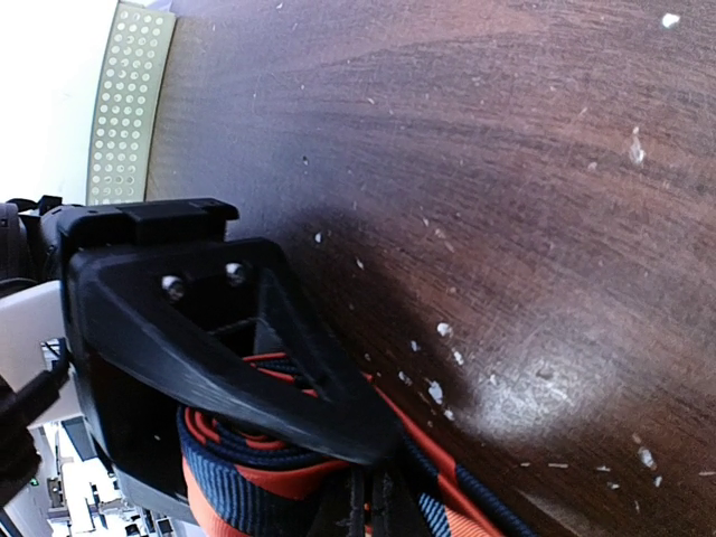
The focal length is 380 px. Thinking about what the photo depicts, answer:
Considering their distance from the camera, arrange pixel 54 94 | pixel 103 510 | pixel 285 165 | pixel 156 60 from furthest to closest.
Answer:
pixel 103 510
pixel 54 94
pixel 156 60
pixel 285 165

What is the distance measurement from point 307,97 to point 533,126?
0.087m

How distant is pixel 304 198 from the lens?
0.127 meters

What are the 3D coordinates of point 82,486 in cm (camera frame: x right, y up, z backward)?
(-246.5, -192.3, -229.0)

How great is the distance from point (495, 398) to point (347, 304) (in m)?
0.052

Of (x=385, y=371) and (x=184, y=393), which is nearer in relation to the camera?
(x=184, y=393)

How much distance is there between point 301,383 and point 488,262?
5.5 cm

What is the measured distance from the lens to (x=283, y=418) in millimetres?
70

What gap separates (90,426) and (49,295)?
1.84 inches

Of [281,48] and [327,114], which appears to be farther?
[281,48]

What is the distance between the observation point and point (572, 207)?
0.197 feet

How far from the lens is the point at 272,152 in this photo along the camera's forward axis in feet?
0.478

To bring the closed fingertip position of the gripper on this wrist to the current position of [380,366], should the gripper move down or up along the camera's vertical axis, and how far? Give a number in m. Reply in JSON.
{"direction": "up", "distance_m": 0.028}

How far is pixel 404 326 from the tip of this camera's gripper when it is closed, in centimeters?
4.1

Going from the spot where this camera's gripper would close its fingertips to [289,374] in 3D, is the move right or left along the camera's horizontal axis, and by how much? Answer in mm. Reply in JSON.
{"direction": "left", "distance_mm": 22}

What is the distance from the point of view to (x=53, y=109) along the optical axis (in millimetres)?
451

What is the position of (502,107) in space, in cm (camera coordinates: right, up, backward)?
(2.8, 3.2, -6.9)

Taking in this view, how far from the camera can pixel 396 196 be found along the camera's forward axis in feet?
0.307

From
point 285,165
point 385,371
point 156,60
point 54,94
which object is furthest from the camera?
point 54,94

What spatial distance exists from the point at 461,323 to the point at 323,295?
0.052 m

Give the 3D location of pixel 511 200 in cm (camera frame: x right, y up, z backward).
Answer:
(2.9, 1.3, -6.9)

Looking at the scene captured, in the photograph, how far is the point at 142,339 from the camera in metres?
0.073

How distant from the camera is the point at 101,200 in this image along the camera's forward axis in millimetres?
399

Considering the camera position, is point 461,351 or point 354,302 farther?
point 354,302

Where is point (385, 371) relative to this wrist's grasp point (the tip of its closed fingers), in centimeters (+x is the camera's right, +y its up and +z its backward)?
(0.4, 2.6, -0.6)

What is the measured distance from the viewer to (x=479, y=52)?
0.236ft

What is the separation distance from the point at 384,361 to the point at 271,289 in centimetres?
3.9
